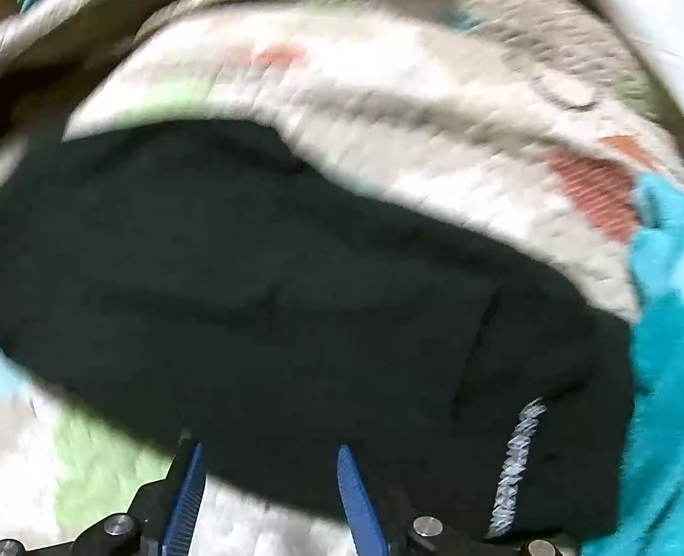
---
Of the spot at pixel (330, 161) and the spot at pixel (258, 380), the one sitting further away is the spot at pixel (330, 161).
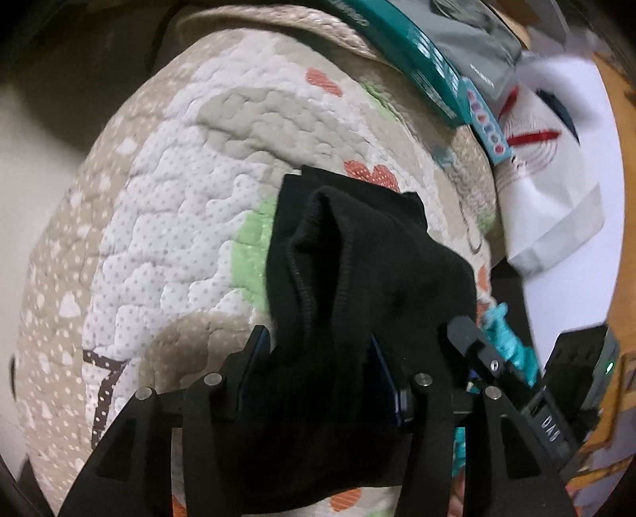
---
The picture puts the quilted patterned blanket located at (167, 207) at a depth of 10.1cm.
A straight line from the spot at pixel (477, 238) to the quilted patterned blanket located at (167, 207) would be 50.7cm long.
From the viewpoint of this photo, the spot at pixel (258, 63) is 14.7cm away.
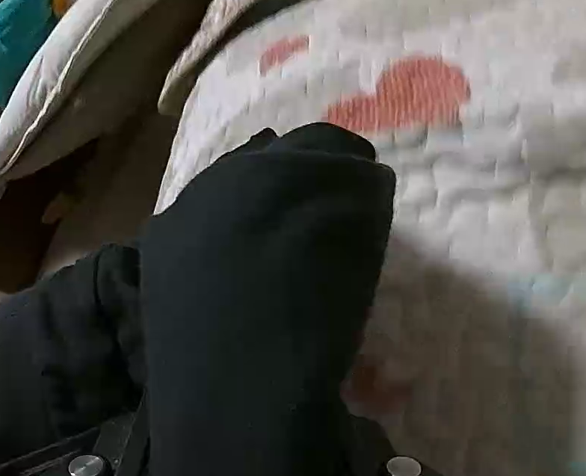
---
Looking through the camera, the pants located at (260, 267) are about 10.0cm away.
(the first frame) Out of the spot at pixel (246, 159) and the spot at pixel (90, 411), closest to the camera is the spot at pixel (90, 411).
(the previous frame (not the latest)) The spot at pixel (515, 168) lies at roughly 39.0cm from the camera.
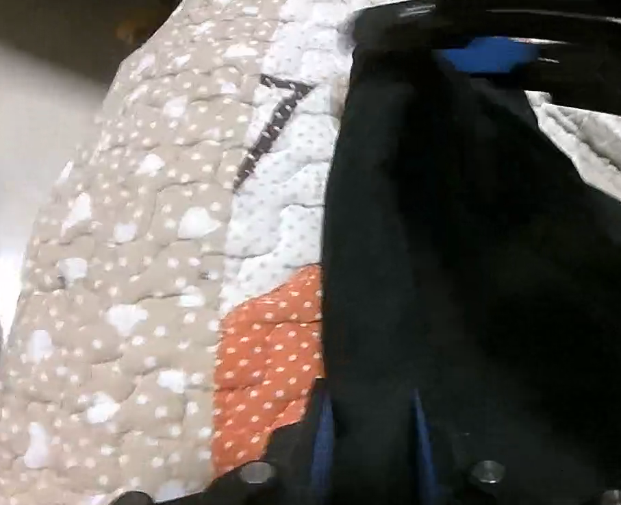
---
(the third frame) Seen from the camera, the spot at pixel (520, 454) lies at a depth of 14.8cm.
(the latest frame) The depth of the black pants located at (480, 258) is 15.6cm.
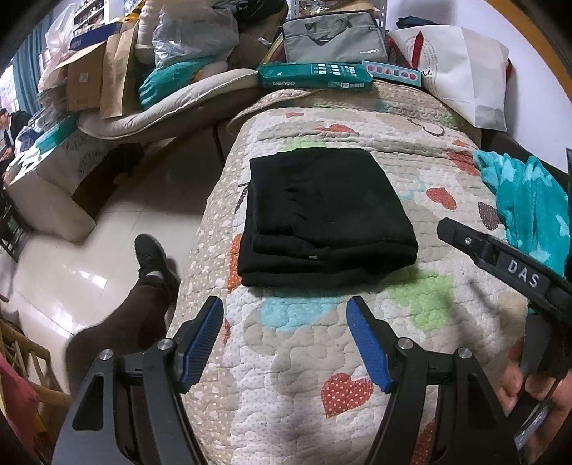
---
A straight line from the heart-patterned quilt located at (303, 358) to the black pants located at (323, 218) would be 13.2cm long.
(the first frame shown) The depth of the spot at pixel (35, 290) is 19.8cm.
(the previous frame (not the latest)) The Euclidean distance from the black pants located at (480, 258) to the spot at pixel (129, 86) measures 18.6cm.
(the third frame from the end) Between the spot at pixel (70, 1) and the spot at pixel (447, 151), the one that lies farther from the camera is the spot at pixel (70, 1).
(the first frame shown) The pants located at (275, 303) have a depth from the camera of 20.1cm.
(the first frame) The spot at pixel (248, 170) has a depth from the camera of 24.5cm.
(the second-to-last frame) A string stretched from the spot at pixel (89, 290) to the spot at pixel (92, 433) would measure 5.0cm.
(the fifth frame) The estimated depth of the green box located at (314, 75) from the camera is 47.9cm.
